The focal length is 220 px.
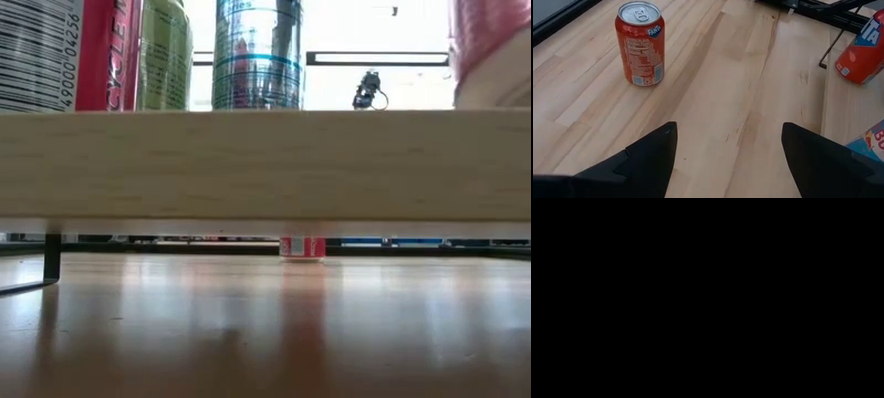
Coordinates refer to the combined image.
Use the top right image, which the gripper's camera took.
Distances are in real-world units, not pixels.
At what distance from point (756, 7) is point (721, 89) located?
0.315 meters

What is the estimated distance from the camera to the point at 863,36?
332mm

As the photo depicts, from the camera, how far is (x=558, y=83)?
0.345 meters

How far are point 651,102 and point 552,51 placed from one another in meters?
0.204

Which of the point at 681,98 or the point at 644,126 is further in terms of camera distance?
the point at 681,98

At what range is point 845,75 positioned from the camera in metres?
0.378

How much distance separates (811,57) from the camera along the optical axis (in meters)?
0.487

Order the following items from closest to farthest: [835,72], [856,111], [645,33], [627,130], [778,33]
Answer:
[645,33], [627,130], [856,111], [835,72], [778,33]

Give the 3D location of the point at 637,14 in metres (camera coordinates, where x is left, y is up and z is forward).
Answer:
(0.092, 0.110, 0.285)

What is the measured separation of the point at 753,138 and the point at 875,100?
223mm

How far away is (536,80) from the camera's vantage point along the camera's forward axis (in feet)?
1.123

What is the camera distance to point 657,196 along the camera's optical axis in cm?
8.0

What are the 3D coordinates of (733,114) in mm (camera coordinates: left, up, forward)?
(-40, -26, 361)

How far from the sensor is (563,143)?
0.292m

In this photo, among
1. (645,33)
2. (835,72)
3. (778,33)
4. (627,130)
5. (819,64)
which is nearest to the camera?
(645,33)

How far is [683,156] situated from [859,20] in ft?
1.993

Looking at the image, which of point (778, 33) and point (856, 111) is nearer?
point (856, 111)

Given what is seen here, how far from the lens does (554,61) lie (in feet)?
1.217

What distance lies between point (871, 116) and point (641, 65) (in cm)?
36.5

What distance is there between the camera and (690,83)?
0.388 m

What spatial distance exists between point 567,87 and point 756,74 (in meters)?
0.325

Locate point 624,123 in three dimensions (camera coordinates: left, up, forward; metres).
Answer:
(0.122, -0.035, 0.323)

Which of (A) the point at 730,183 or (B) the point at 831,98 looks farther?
(B) the point at 831,98
